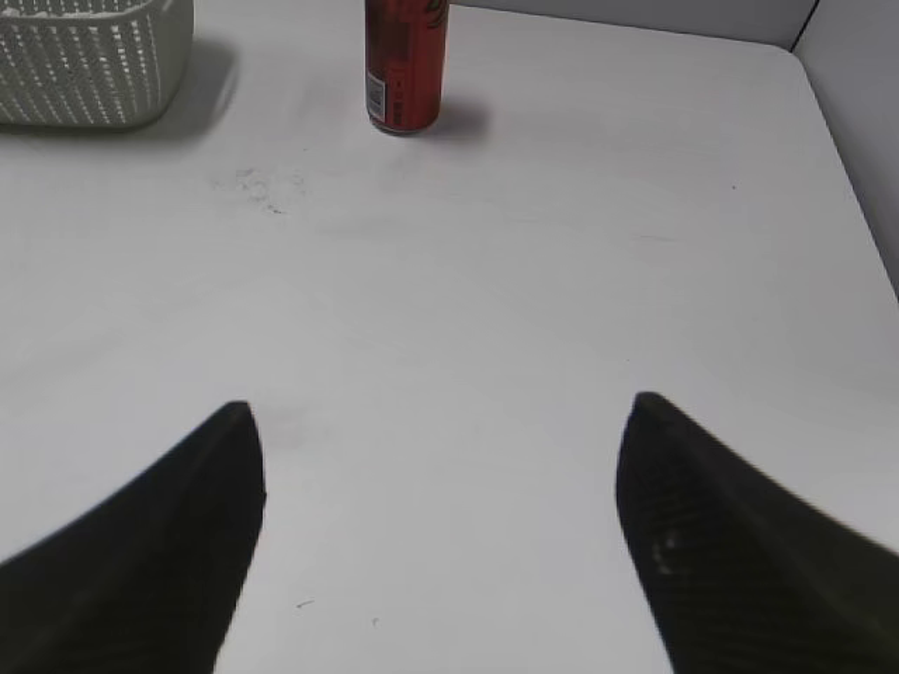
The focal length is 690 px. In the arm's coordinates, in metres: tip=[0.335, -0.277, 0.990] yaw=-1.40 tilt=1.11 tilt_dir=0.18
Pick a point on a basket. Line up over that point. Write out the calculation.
Basket: at (89, 58)
Going straight down, the gripper lands: below the image
Error right in the image ≈ -0.209 m
Error up in the image ≈ 0.325 m
Image right, in the arm's axes = (cos(yaw), sin(yaw)) = (cos(-1.40), sin(-1.40)) = (0.170, -0.985)
Image up, in the arm's axes = (-sin(yaw), cos(yaw)) = (0.985, 0.170)
Move = error right × image right + error up × image up = -0.209 × (0.170, -0.985) + 0.325 × (0.985, 0.170) = (0.285, 0.261) m
Target = tip + move = (0.335, -0.277) + (0.285, 0.261) = (0.620, -0.016) m
Distance to move = √(0.285² + 0.261²) = 0.386 m
Lined up already (within 0.02 m)? 0.386 ≥ 0.02, so no
